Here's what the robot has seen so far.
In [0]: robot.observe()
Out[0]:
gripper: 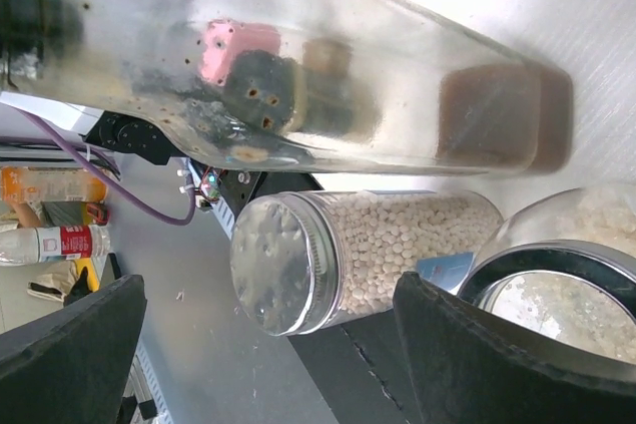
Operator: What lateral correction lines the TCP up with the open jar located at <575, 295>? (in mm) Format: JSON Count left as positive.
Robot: {"left_mm": -147}
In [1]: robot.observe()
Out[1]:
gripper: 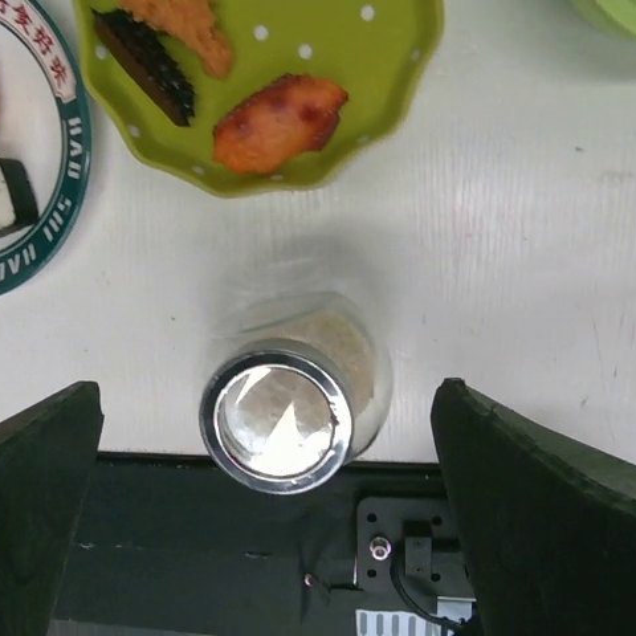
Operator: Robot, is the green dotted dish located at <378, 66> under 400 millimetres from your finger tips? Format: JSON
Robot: {"estimate": true}
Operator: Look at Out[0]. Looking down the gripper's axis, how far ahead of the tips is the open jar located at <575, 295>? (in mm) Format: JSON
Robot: {"estimate_mm": 26}
